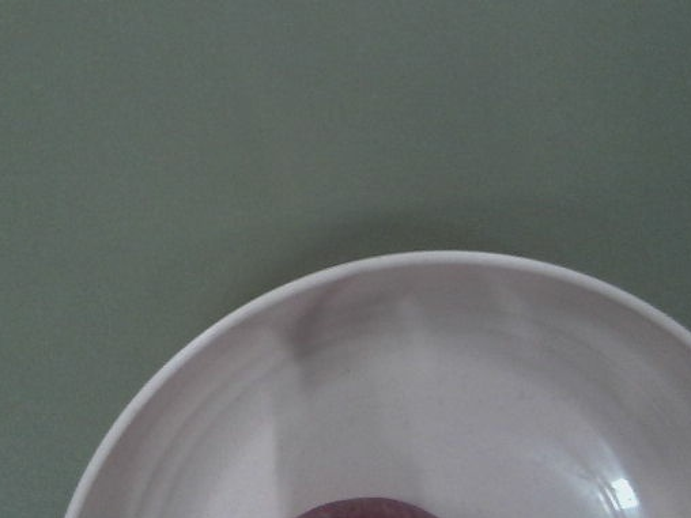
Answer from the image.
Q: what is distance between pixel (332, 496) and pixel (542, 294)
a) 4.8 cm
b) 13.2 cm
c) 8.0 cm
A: c
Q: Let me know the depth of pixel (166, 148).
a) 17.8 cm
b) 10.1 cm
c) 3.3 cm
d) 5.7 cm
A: a
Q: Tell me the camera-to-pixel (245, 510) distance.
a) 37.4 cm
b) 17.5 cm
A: b
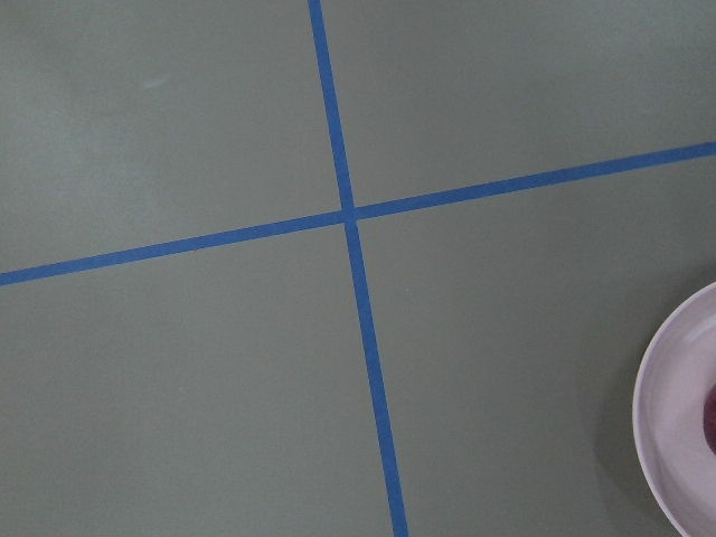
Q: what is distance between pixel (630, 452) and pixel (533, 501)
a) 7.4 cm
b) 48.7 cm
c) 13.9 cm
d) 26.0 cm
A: a
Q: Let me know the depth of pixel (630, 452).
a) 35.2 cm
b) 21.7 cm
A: a
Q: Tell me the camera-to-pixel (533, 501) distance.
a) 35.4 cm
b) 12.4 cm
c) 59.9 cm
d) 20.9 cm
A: a
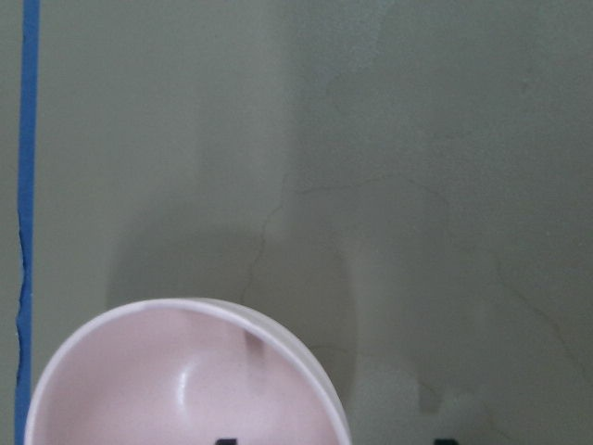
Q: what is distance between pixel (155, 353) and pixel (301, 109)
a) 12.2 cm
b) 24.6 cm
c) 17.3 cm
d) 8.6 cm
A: a
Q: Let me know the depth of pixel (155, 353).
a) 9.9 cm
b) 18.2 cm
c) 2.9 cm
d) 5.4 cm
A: b
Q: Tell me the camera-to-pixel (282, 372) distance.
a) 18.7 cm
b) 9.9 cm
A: a
